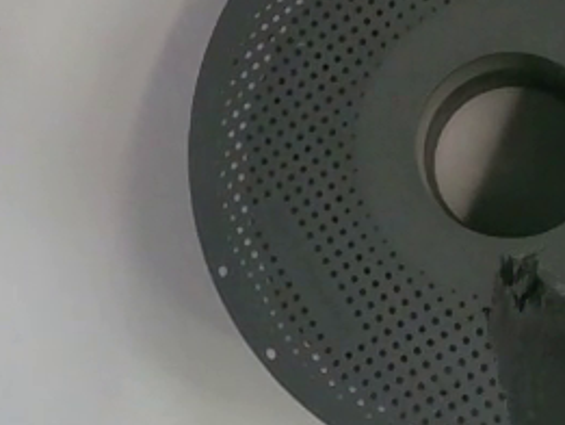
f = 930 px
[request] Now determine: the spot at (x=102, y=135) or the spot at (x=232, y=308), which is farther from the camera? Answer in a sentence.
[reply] In this photo, of the spot at (x=102, y=135) and the spot at (x=232, y=308), the more distant one is the spot at (x=102, y=135).
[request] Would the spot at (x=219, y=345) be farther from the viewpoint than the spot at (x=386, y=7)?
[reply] yes
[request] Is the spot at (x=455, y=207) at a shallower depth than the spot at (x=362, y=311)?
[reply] no
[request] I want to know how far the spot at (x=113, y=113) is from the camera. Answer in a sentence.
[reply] From the lens, the spot at (x=113, y=113) is about 15.0 in away.
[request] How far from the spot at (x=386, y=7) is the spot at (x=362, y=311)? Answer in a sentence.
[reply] The spot at (x=386, y=7) lies at a distance from the spot at (x=362, y=311) of about 3.7 in.
